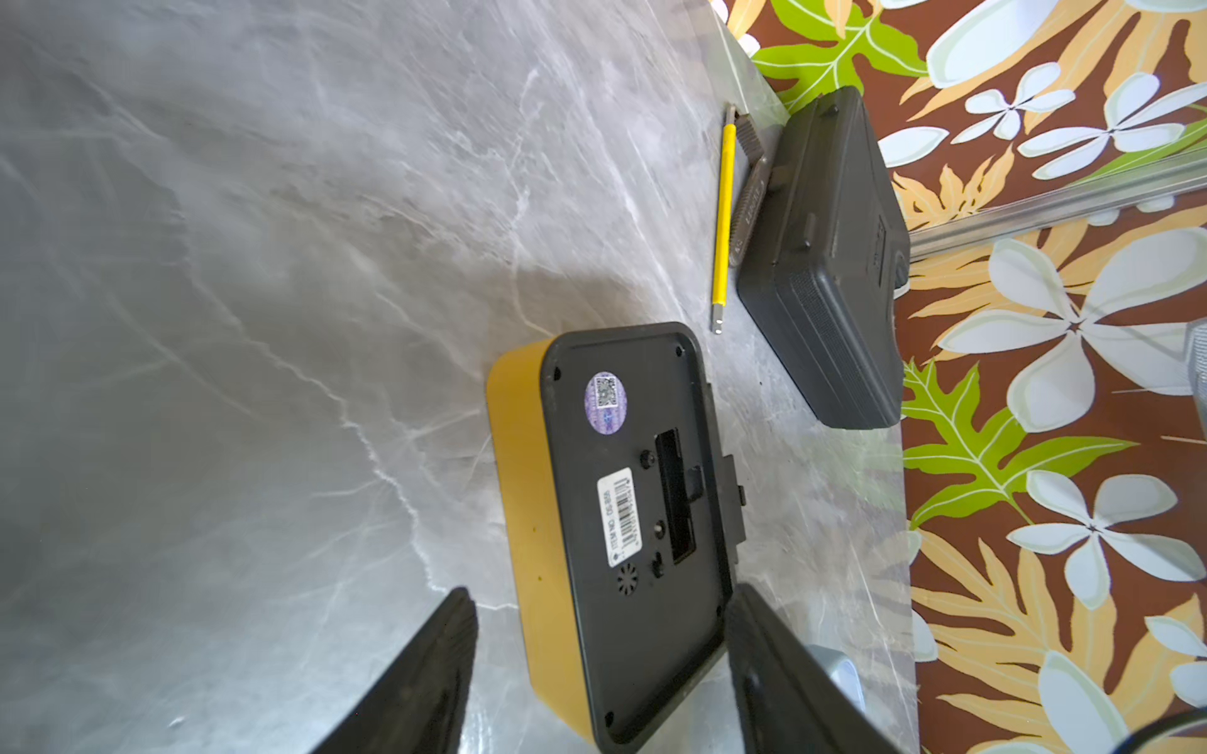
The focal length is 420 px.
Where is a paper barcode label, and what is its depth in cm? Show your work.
Position in the image: (620, 515)
Opposite edges: (613, 473), (626, 559)
Size in pixels = √((626 - 613)² + (559 - 473)²) = 87 px
True size ≈ 3.2 cm
Distance from the camera = focal length × true size / size in pixels = 420 × 3.2 / 87 = 15.4 cm
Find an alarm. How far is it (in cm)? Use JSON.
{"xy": [627, 639], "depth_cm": 16.4}
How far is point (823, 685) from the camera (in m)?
0.067
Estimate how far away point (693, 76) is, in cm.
31.0
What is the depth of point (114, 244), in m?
0.107
